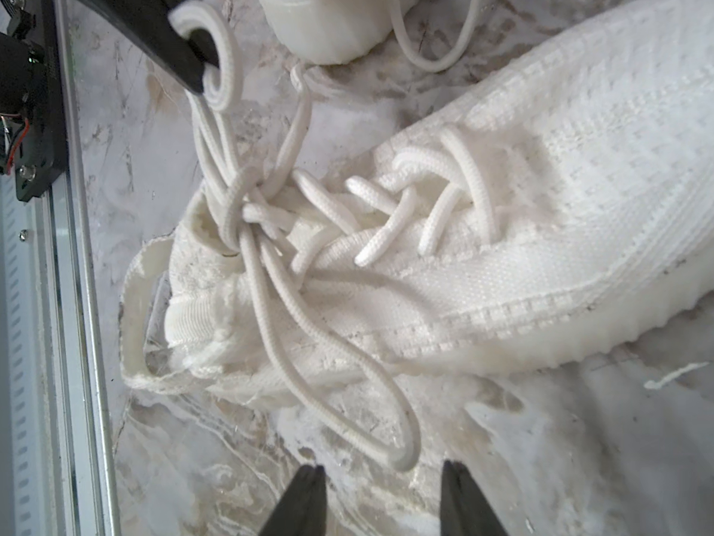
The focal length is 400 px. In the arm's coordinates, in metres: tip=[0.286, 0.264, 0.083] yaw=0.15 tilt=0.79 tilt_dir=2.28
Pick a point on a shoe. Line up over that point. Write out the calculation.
Shoe: pixel (548, 218)
Spot straight below the gripper: (466, 428)
Error right in the image ≈ 0.038 m
Error up in the image ≈ 0.062 m
Image right, in the arm's axes = (cos(yaw), sin(yaw)) = (cos(0.15), sin(0.15)) = (0.989, 0.149)
Image up, in the arm's axes = (-sin(yaw), cos(yaw)) = (-0.149, 0.989)
Move = error right * image right + error up * image up = 0.038 * (0.989, 0.149) + 0.062 * (-0.149, 0.989) = (0.028, 0.067) m
New position = tip + move = (0.286, 0.264) + (0.028, 0.067) = (0.314, 0.331) m
Distance to move = sqrt(0.028^2 + 0.067^2) = 0.073 m
Lined up already (within 0.02 m)? 0.073 >= 0.02, so no
